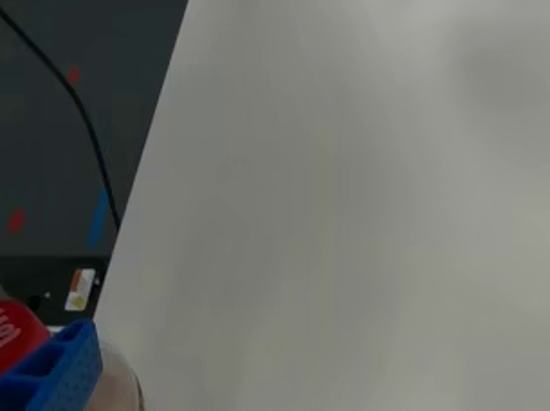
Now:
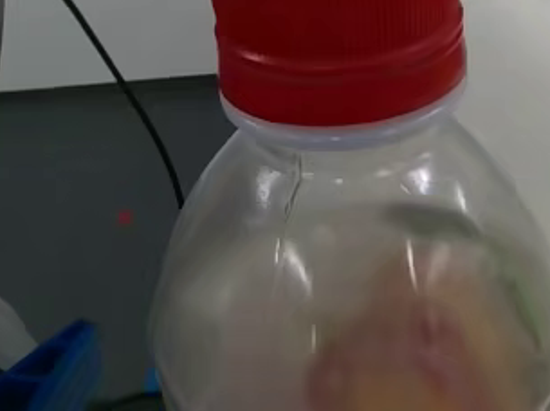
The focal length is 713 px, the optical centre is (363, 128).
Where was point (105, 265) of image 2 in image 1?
[54, 123]
